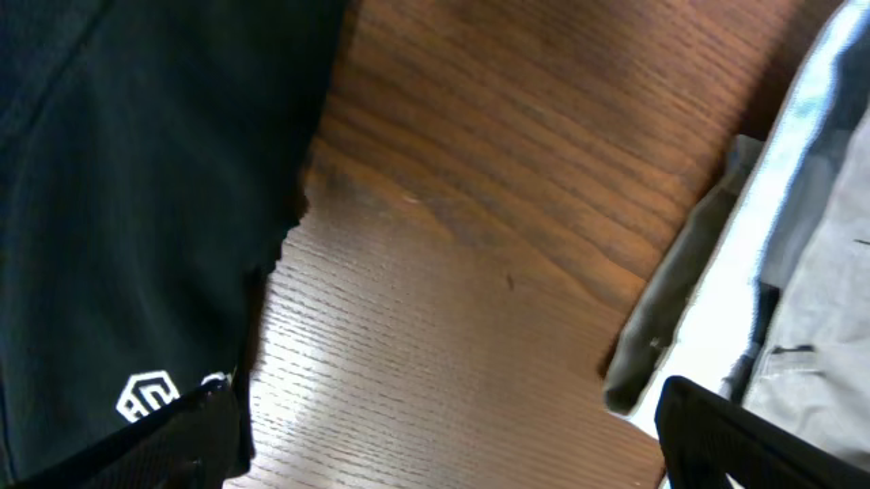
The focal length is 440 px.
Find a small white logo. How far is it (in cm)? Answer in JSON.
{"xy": [150, 393], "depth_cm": 16.7}
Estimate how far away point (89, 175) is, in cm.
15.9
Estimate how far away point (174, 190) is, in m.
0.163
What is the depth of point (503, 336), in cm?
21.0
